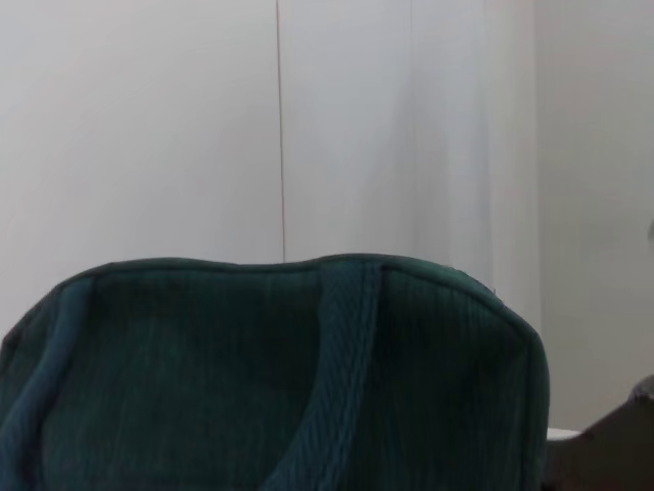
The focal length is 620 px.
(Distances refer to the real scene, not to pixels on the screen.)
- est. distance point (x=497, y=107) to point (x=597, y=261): 0.49 metres
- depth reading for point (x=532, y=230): 1.57 metres
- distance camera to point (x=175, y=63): 0.58 metres
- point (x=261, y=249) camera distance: 0.68 metres
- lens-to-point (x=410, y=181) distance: 0.99 metres
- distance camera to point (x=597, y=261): 1.54 metres
